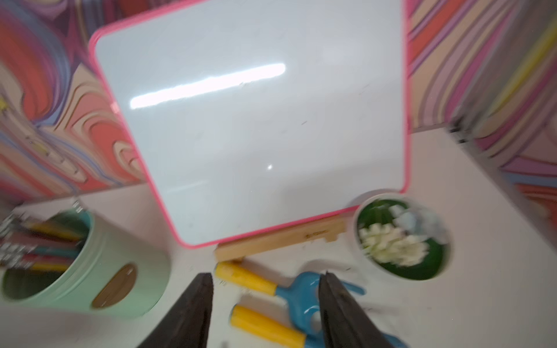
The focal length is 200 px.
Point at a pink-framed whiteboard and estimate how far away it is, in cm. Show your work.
Position in the image: (250, 120)
Opposite edges: (132, 139), (405, 72)
Size in the image = √((405 - 132)² + (139 - 72)²) = 281 px
True size ≈ 34.3 cm
Distance from the camera = focal length × true size / size in the image = 200 × 34.3 / 281 = 24.4 cm
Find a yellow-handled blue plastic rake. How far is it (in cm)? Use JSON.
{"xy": [298, 289], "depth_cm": 26.5}
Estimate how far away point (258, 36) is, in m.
0.215
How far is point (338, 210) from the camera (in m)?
0.286
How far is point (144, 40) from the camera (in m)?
0.214
